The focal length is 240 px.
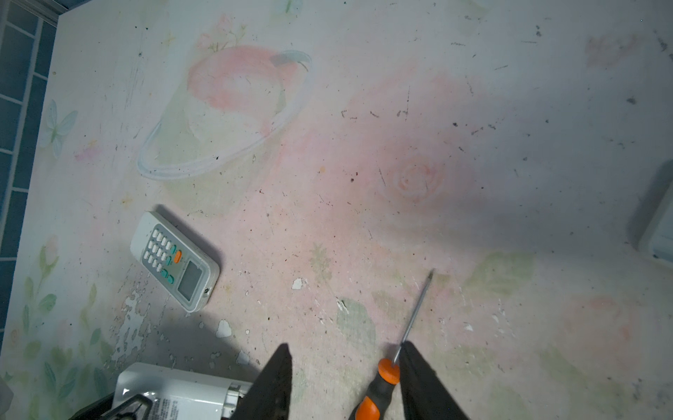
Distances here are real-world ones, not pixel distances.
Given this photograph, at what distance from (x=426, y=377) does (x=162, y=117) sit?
40.7 cm

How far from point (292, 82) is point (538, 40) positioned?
21.6cm

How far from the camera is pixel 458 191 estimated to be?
191 millimetres

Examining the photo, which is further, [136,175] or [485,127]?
[136,175]

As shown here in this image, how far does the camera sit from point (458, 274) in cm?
18.5

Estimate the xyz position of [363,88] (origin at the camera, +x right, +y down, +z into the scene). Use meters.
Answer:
(0.020, -0.118, 0.227)

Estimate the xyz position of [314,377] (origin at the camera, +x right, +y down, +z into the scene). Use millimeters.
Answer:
(-25, 133, 215)

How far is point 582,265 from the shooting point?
16.1cm

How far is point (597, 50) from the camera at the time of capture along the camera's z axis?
0.557ft

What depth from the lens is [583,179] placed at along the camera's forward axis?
0.541ft

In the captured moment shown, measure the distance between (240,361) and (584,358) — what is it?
0.28m

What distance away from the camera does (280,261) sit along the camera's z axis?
238 millimetres

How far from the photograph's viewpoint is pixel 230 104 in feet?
0.93

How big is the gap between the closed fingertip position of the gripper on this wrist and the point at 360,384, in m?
0.13

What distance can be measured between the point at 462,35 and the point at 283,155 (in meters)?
0.19

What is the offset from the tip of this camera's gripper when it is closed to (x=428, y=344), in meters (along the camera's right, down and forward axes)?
(0.069, 0.041, 0.092)

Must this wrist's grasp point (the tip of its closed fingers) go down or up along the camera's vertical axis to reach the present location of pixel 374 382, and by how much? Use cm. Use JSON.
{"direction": "down", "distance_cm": 6.8}

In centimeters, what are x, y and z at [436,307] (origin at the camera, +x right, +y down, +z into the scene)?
(7.4, 6.5, 18.7)

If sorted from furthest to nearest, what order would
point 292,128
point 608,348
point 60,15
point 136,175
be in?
point 60,15 → point 136,175 → point 292,128 → point 608,348

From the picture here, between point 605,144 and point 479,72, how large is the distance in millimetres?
98

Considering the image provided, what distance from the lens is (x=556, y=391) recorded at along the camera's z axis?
6.23 inches

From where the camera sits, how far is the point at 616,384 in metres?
0.15

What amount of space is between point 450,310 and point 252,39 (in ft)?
1.12

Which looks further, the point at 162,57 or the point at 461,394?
the point at 162,57

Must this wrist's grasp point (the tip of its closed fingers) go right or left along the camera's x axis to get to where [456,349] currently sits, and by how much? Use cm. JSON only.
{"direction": "right", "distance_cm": 8.8}

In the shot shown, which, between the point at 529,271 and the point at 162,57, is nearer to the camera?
the point at 529,271

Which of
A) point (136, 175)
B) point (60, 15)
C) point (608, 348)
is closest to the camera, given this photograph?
point (608, 348)
